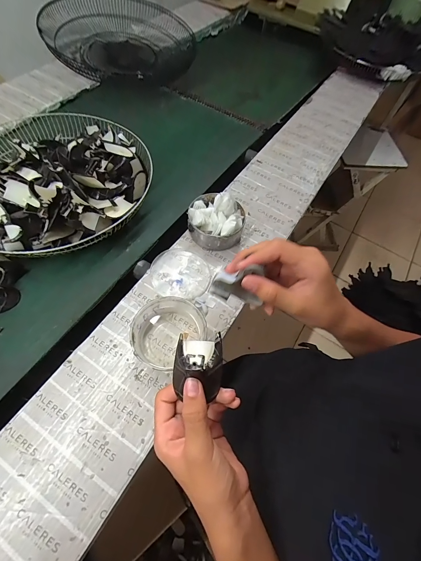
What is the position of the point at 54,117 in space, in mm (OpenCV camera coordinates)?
(-421, -439, 710)

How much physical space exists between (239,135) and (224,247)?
485mm

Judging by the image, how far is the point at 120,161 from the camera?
1.898 ft

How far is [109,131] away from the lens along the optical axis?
0.61m

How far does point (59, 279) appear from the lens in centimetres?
53.9

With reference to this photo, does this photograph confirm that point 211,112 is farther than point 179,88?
No

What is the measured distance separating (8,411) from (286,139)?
36.78 inches

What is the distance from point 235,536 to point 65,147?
762mm

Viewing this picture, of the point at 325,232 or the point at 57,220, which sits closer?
the point at 57,220

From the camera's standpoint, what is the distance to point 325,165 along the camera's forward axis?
0.76 m

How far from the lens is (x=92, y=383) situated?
426mm

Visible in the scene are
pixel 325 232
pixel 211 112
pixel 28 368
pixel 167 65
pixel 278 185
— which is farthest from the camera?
pixel 325 232

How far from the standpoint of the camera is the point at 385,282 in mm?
1527

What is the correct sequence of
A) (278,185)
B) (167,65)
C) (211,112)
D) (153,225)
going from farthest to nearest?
(167,65) > (211,112) > (278,185) > (153,225)

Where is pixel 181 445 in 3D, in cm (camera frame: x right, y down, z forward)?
(-2.7, 15.5, 24.8)

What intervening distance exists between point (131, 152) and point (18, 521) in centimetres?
67.0

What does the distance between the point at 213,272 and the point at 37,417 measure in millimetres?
379

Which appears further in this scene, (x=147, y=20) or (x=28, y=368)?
(x=147, y=20)

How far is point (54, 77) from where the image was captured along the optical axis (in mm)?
878

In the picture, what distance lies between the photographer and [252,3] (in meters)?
1.59

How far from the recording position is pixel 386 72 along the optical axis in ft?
3.18

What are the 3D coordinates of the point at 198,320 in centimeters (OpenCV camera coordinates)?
(-2.0, 6.6, 43.7)
